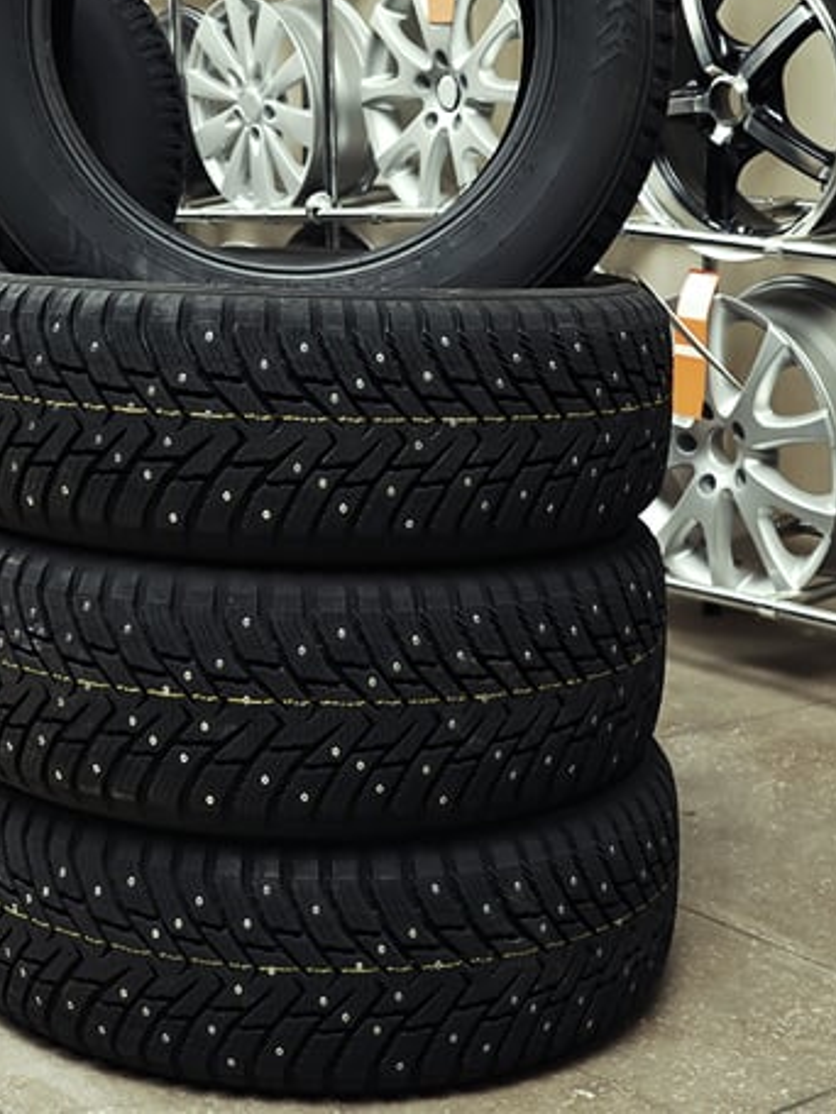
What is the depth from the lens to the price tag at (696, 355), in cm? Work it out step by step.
Edges: (700, 266), (684, 425)
Real size parallel to the image plane ≈ 28.6 cm
Size in the image = √((700 - 684)² + (425 - 266)²) = 160 px
Focal length ≈ 2010 px
Distance = focal length · real size / size in the image = 2010 · 28.6 / 160 = 359.3 cm
